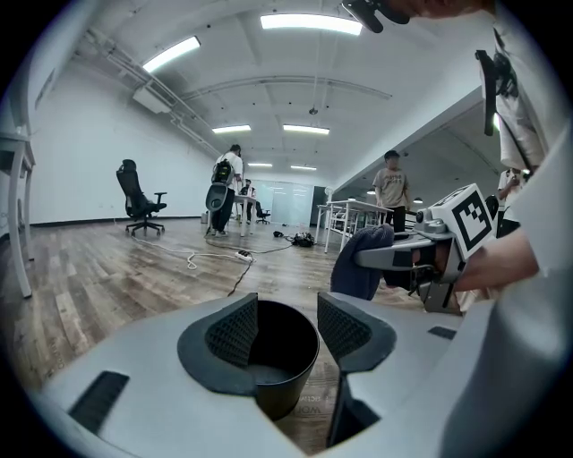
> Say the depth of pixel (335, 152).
~190.8 inches
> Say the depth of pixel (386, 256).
~5.5 inches
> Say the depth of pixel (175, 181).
~127.7 inches
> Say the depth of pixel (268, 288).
~33.6 inches
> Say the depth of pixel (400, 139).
~70.9 inches
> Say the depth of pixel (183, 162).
~134.8 inches
